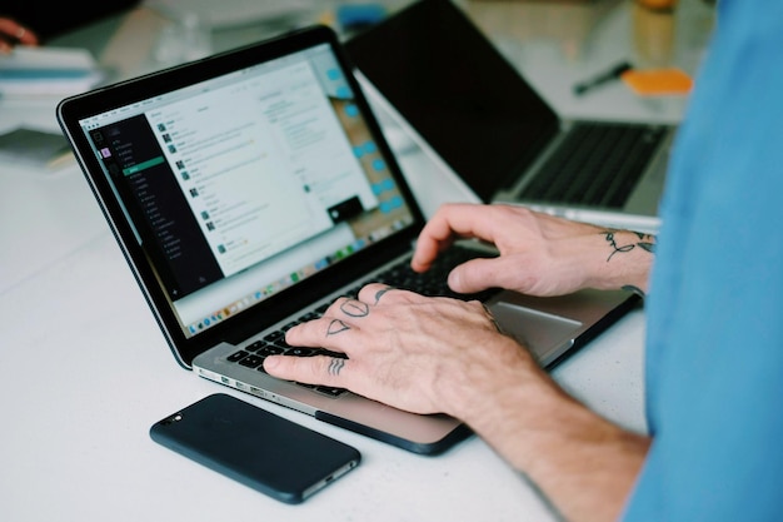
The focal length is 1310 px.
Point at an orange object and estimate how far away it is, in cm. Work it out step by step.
Location: (658, 81)
Edge pixels: (621, 78), (692, 83)
Apparent size = √((692 − 621)² + (83 − 78)²) = 71 px
Actual size ≈ 8.2 cm
Distance from the camera = focal length × actual size / apparent size = 1310 × 8.2 / 71 = 151.3 cm
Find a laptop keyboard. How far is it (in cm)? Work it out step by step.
Location: (388, 277)
Edge pixels: (233, 362), (480, 254)
Apparent size = √((480 − 233)² + (362 − 254)²) = 270 px
Actual size ≈ 21.5 cm
Distance from the camera = focal length × actual size / apparent size = 1310 × 21.5 / 270 = 104.3 cm
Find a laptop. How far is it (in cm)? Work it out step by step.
Location: (277, 222)
Edge pixels: (91, 92), (552, 362)
Apparent size = √((552 − 91)² + (362 − 92)²) = 534 px
Actual size ≈ 40.8 cm
Distance from the camera = focal length × actual size / apparent size = 1310 × 40.8 / 534 = 100.1 cm
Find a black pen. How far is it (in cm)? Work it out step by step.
Location: (602, 78)
Edge pixels: (574, 92), (632, 65)
Apparent size = √((632 − 574)² + (92 − 65)²) = 64 px
Actual size ≈ 7.4 cm
Distance from the camera = focal length × actual size / apparent size = 1310 × 7.4 / 64 = 151.5 cm
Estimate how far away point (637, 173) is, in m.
1.23
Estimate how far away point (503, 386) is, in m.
0.84
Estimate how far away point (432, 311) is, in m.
0.92
